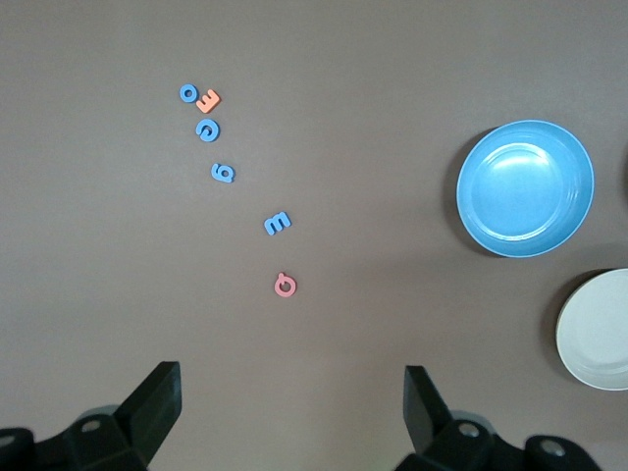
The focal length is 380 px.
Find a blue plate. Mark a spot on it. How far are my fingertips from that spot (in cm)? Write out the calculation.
Where the fingertips would meet: at (293, 383), depth ≈ 16.4 cm
Blue plate: at (524, 196), depth ≈ 56.3 cm
Ahead = object depth - fingertip depth = 56.3 - 16.4 = 39.9 cm
Right of the fingertips ≈ 31.9 cm
Down from the fingertips ≈ -12.6 cm
Distance = √(ahead² + right² + down²) = √(39.9² + 31.9² + (-12.6)²) = 52.6 cm
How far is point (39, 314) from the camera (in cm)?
60.9
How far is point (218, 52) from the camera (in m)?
0.546
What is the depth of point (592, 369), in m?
0.601
